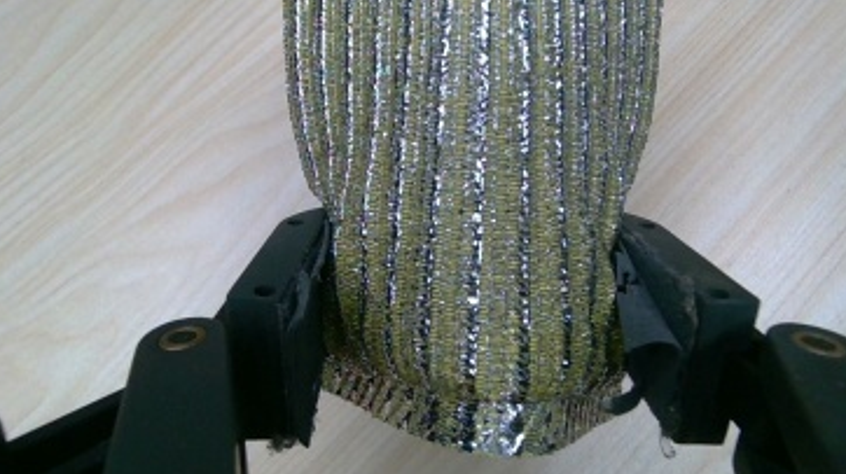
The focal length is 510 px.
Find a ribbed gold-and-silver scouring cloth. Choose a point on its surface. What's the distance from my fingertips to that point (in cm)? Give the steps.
Where the fingertips would meet: pixel (464, 255), depth ≈ 11.4 cm
Ribbed gold-and-silver scouring cloth: pixel (473, 47), depth ≈ 7.5 cm
Forward = object depth - fingertip depth = 7.5 - 11.4 = -3.9 cm
Right of the fingertips ≈ -0.2 cm
Down from the fingertips ≈ -3.3 cm
Total distance = sqrt(forward^2 + right^2 + down^2) = sqrt((-3.9)^2 + (-0.2)^2 + (-3.3)^2) = 5.1 cm
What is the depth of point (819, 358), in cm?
6.1
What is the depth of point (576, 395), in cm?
8.1
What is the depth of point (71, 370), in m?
0.175
